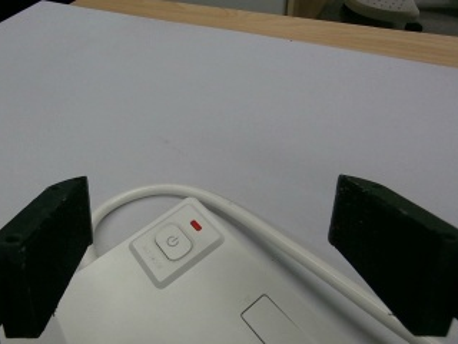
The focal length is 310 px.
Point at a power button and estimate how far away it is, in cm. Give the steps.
Position in the image: (172, 241)
Opposite edges: (163, 252), (182, 233)
Span in pixels = √((182 − 163)² + (252 − 233)²) = 27 px
Physical span ≈ 1.3 cm
Depth = focal length × physical span / span in pixels = 310 × 1.3 / 27 = 14.9 cm
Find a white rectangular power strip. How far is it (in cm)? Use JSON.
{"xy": [179, 288], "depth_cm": 13.3}
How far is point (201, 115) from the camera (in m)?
0.248
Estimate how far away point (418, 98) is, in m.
0.229
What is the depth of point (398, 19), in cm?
135.0
